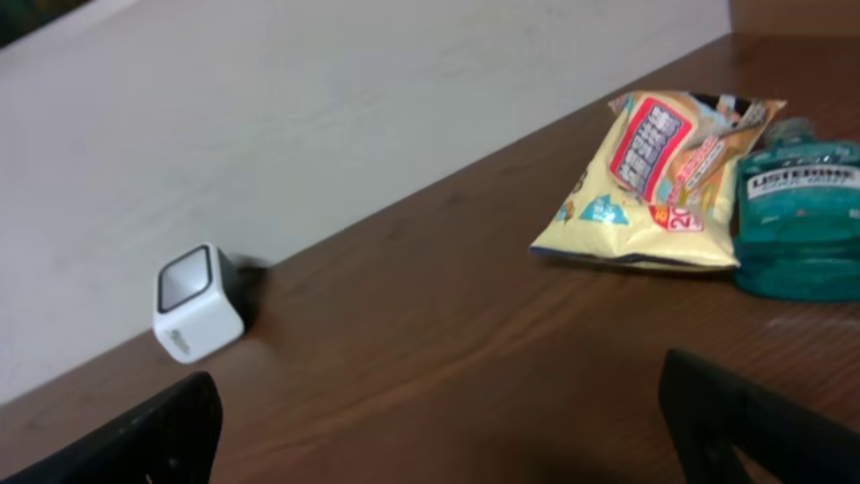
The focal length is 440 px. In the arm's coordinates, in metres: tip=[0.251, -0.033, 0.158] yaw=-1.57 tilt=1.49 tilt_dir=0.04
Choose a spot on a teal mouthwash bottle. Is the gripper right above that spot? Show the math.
Teal mouthwash bottle: pixel (798, 176)
Going straight down, the gripper lands: below the image
Gap right in the image ≈ 0.216 m
Gap up in the image ≈ 0.208 m
Image right, in the arm's axes = (cos(yaw), sin(yaw)) = (cos(-1.57), sin(-1.57)) = (0.001, -1.000)
Image up, in the arm's axes = (-sin(yaw), cos(yaw)) = (1.000, 0.001)
Move = gap right × image right + gap up × image up = 0.216 × (0.001, -1.000) + 0.208 × (1.000, 0.001) = (0.208, -0.216) m
New position = tip + move = (0.251, -0.033) + (0.208, -0.216) = (0.459, -0.249) m
Length of the move = √(0.208² + (-0.216)²) = 0.300 m
Lined up (within 0.02 m)? 0.300 ≥ 0.02, so no
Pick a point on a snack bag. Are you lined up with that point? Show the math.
Snack bag: pixel (642, 217)
Going straight down, the gripper lands: below the image
Gap right in the image ≈ 0.113 m
Gap up in the image ≈ 0.200 m
Image right, in the arm's axes = (cos(yaw), sin(yaw)) = (cos(-1.57), sin(-1.57)) = (0.001, -1.000)
Image up, in the arm's axes = (-sin(yaw), cos(yaw)) = (1.000, 0.001)
Move = gap right × image right + gap up × image up = 0.113 × (0.001, -1.000) + 0.200 × (1.000, 0.001) = (0.200, -0.113) m
New position = tip + move = (0.251, -0.033) + (0.200, -0.113) = (0.451, -0.146) m
Length of the move = √(0.200² + (-0.113)²) = 0.230 m
Lined up (within 0.02 m)? 0.230 ≥ 0.02, so no
